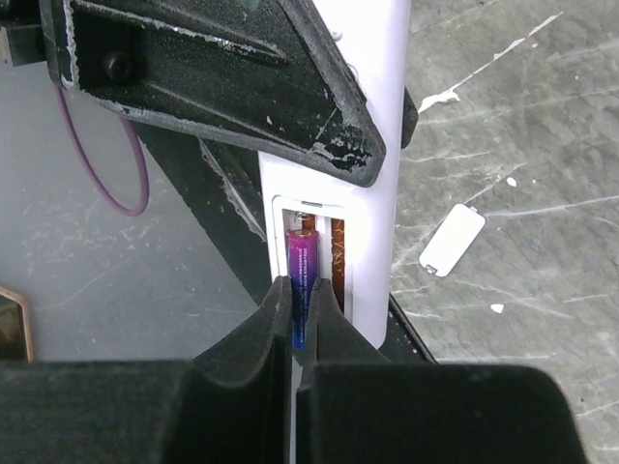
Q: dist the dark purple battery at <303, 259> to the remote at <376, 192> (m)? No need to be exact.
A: about 0.03 m
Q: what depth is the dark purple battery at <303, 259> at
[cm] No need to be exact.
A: about 14 cm
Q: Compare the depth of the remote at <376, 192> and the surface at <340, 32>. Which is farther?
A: the remote at <376, 192>
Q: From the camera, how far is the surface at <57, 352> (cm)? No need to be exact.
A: about 56 cm
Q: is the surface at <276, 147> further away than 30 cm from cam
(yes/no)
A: no
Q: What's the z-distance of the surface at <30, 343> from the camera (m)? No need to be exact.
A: about 0.57 m
